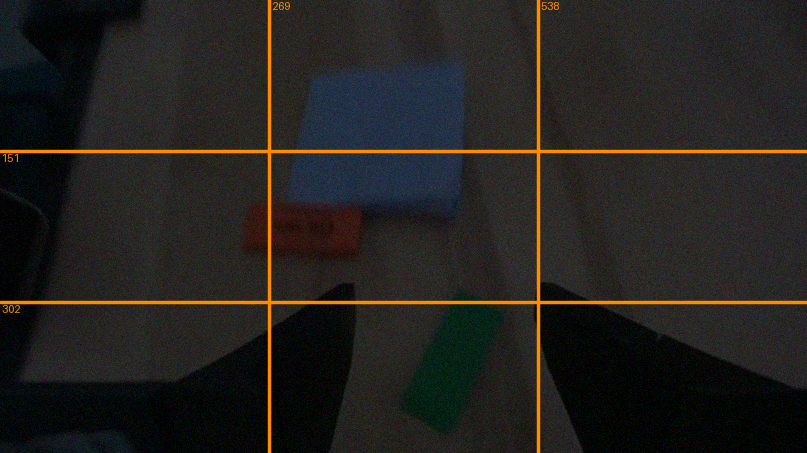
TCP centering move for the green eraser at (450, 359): 0.6cm to the right, then 4.1cm down
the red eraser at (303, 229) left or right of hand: left
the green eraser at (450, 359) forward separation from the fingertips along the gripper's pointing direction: 2.6cm
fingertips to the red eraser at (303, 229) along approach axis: 6.1cm
